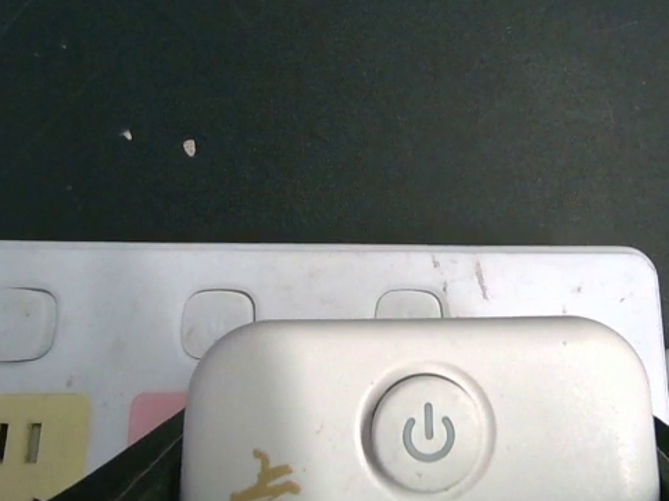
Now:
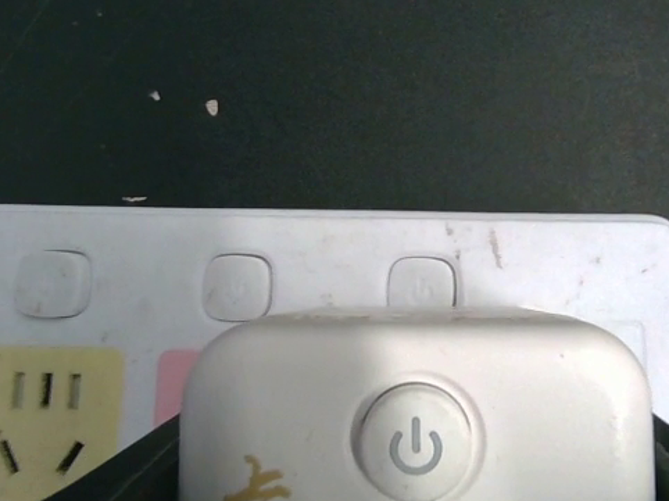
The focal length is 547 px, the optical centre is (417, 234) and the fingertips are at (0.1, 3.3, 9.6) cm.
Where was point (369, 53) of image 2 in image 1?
[354, 95]
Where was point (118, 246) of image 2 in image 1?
[89, 283]
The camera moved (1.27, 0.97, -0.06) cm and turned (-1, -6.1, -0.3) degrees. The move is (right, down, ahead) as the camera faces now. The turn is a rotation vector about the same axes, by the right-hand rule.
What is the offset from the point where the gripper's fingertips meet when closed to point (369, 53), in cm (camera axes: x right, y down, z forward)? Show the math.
Match in image 1: (354, 95)
Lens distortion: small
With the camera's turn undone = (354, 95) rotated by (1, 6.1, 0.3) degrees = (413, 86)
Disparity in x = 413 - 369 = 44 px
Pixels from centre = 413 - 417 = -4 px
Depth = (focal length · move right - pixels from centre · move ahead) / disparity = (547 · 1.27 - (-4) · (-0.06)) / 44 = (694.69 - 0.24) / 44 = 694.45 / 44 = 15.8 cm
Right of the camera = (x - centre x) · depth / focal length = (369 - 417) · 15.8 / 547 = -1.4 cm
Down from the camera = (y - centre y) · depth / focal length = (53 - 234) · 15.8 / 547 = -5.2 cm
From the fingertips = (right, down, depth) - fingertips = (-1.4, -5.2, 15.8) - (0.1, 3.3, 9.6) = (-1.5, -8.5, 6.2) cm
Between the fingers? no
